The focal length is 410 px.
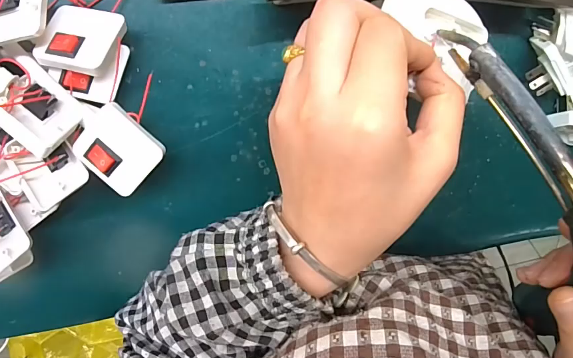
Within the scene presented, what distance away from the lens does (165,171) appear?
262 millimetres

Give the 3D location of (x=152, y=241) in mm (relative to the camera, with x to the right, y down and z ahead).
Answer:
(-94, 41, 274)

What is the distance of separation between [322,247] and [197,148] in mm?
116

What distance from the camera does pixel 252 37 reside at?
0.251 metres

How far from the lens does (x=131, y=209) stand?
10.41 inches

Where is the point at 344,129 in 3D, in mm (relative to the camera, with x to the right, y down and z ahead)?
(21, -19, 151)

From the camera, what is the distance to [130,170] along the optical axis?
0.740 feet

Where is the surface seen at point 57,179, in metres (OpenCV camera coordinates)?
(-0.132, -0.006, 0.211)

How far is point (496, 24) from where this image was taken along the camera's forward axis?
0.896 ft

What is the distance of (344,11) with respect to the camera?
0.157 meters

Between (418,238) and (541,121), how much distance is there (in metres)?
0.183

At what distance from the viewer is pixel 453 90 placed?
181 millimetres

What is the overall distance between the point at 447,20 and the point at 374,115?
3.62 inches

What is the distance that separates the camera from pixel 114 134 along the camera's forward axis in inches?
8.58

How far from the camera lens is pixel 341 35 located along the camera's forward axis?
15.7 cm
